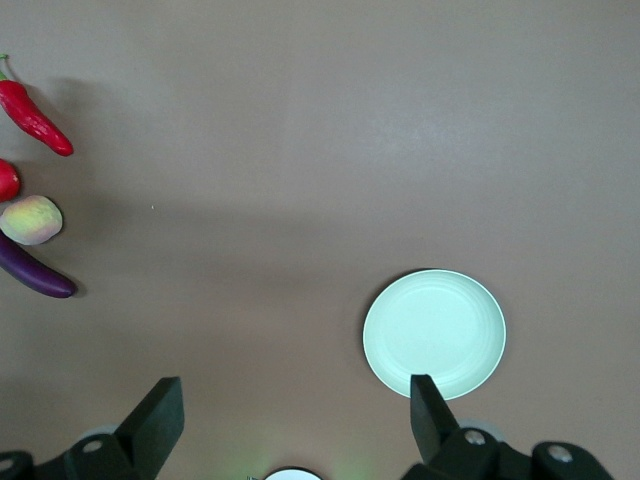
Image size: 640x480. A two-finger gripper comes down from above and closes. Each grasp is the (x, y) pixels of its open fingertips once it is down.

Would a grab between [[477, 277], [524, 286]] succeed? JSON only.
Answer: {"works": false, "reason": "finger_hits_object"}

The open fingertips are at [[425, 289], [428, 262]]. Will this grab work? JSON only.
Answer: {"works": true}

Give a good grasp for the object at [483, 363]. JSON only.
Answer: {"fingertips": [[468, 324], [514, 330]]}

